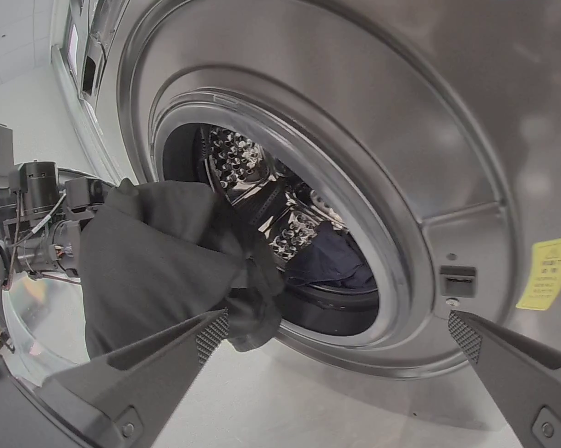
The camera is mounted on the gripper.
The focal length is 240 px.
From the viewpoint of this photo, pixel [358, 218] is 12.8 centimetres away.
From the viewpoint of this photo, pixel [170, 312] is 17.6 centimetres away.
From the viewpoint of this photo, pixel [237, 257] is 19.9 centimetres away.
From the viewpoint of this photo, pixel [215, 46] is 11.7 centimetres away.
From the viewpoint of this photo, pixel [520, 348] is 4.6 centimetres away.
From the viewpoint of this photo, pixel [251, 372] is 65.2 centimetres away.
